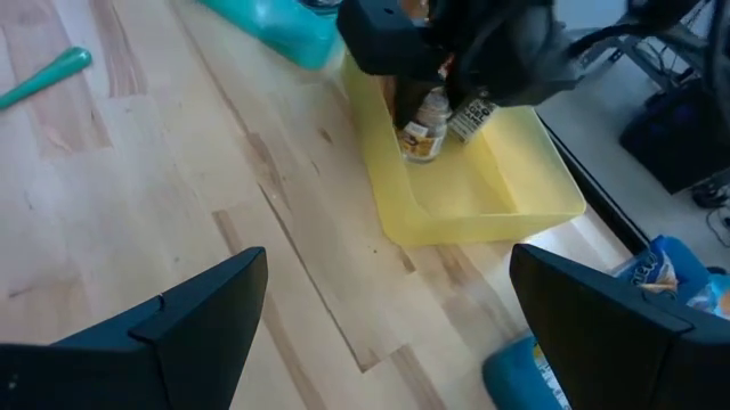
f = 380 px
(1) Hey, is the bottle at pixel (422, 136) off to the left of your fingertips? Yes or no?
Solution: no
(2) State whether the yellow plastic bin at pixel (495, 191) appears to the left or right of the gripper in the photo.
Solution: right
